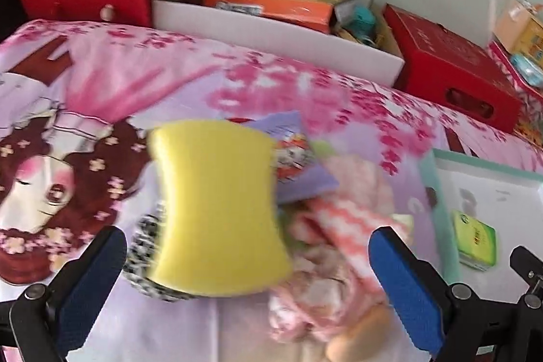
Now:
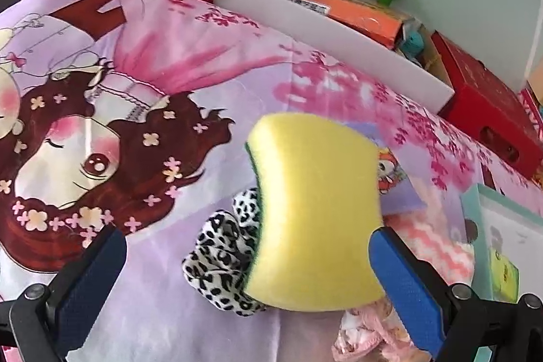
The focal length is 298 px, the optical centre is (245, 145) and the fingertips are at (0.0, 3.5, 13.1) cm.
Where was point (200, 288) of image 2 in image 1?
[127, 280]
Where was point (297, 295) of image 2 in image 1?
[199, 281]
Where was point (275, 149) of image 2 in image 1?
[167, 156]
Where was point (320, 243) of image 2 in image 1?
[214, 235]
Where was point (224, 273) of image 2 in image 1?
[146, 266]
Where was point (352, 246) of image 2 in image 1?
[247, 233]
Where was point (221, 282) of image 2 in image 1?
[142, 274]
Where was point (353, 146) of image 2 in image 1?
[243, 141]
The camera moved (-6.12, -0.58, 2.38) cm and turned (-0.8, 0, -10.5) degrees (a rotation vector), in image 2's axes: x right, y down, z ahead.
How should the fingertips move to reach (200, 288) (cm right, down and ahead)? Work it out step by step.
Same point in image 1: (127, 280)
Lens distortion: too large to triangulate
Depth by eye ≈ 13.3 cm
Right of the camera ≈ -2.2 cm
Down from the camera ≈ 7.0 cm
Offset = (right, down, depth) - fingertips = (-2.2, 7.0, 13.3) - (0.0, 3.5, 13.1) = (-2.2, 3.5, 0.2) cm
Would the fingertips close on that exact spot? no
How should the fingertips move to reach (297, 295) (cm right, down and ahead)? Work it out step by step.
Same point in image 1: (199, 281)
Lens distortion: too large to triangulate
Depth by eye ≈ 11.7 cm
Right of the camera ≈ 2.3 cm
Down from the camera ≈ 6.6 cm
Offset = (right, down, depth) - fingertips = (2.3, 6.6, 11.7) - (0.0, 3.5, 13.1) = (2.3, 3.1, -1.4) cm
Would the fingertips close on that exact spot? no
